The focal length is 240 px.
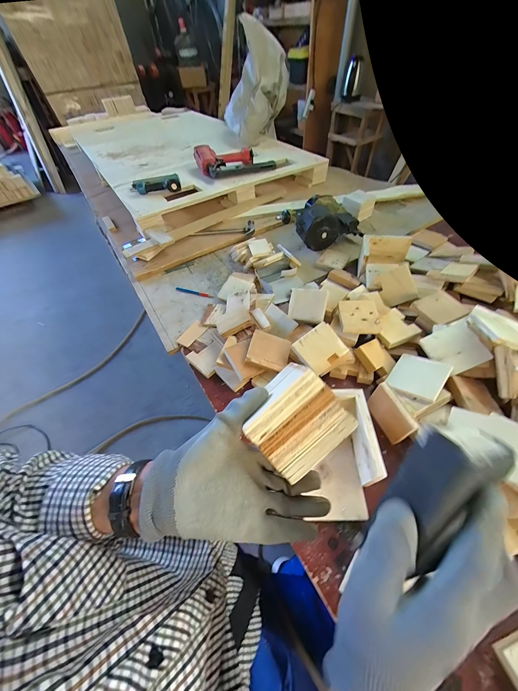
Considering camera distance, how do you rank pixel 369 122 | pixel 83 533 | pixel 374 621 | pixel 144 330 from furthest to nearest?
pixel 369 122 → pixel 144 330 → pixel 83 533 → pixel 374 621

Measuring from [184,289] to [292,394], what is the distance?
64.8 cm

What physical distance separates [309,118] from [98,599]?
299.7cm

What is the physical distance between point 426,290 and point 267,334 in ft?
1.458

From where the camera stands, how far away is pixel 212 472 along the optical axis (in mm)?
232

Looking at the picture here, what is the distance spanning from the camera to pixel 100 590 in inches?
8.12

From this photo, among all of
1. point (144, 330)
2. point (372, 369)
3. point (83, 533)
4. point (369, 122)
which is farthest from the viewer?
point (369, 122)

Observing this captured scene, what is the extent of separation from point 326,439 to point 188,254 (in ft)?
2.723

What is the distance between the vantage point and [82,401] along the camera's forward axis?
1.260 meters

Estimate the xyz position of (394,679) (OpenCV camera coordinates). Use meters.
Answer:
(0.085, 0.210, 0.149)

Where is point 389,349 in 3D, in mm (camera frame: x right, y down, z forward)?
(304, 9, 563)

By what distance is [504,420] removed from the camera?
1.276 feet

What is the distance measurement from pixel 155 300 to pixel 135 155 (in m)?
0.976

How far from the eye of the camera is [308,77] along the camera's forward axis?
1997mm

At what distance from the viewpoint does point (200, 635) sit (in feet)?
0.745

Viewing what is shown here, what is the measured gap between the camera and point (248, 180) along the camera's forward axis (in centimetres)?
104.2

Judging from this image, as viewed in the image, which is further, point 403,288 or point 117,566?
point 403,288

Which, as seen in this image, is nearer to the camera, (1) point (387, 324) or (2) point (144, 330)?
(1) point (387, 324)

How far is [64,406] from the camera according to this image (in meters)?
1.228

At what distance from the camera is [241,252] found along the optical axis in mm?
820

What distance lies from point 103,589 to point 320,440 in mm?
230

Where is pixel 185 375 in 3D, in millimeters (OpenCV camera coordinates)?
(-398, 162, 1311)

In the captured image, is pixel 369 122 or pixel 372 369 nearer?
pixel 372 369
